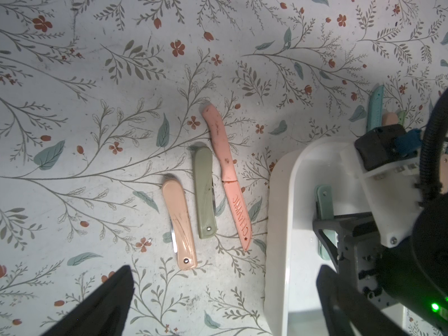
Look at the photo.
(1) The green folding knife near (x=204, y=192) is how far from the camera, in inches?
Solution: Approximately 8.6 inches.
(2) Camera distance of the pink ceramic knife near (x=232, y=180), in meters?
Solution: 0.228 meters from the camera.
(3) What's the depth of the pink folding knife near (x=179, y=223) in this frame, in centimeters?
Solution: Roughly 21.2 centimeters.
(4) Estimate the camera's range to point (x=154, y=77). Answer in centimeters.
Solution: Roughly 21.0 centimeters.
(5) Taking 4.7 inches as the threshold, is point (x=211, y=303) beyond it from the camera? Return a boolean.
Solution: true
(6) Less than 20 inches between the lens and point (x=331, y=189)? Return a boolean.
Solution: true
